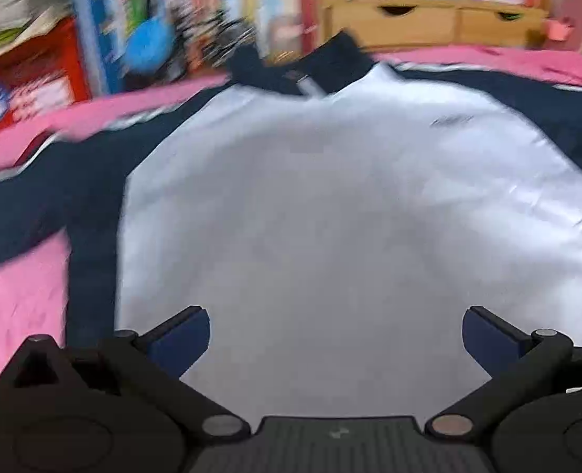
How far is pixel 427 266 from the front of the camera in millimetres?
222

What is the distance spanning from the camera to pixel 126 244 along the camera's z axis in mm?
251

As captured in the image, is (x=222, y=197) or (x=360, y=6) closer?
(x=222, y=197)

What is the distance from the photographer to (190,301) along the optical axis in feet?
0.69

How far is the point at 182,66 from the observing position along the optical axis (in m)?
0.53

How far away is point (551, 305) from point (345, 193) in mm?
158

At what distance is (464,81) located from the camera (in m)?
0.41

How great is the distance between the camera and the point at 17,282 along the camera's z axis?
24.6cm

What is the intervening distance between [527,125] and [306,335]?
0.32m

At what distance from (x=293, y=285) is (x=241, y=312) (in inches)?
1.32

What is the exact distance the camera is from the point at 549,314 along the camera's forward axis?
0.603 ft

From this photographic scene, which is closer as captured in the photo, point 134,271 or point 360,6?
point 134,271

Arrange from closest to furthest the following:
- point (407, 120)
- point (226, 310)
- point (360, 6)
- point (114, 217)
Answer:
point (226, 310) → point (114, 217) → point (407, 120) → point (360, 6)

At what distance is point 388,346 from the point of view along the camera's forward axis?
0.19m

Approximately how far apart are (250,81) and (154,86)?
18.6 centimetres

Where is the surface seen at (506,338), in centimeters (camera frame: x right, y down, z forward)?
(6.0, 3.0, 9.6)

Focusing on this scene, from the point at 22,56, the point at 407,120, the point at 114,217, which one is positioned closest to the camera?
the point at 114,217

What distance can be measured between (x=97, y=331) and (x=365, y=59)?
41.4cm

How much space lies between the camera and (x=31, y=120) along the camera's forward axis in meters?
0.47

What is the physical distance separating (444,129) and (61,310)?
1.146 ft

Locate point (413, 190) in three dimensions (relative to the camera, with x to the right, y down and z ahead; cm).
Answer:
(8.8, -3.3, 27.4)

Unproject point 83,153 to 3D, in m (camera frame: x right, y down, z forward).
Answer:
(-0.205, -0.077, 0.340)

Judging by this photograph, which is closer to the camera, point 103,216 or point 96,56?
point 103,216
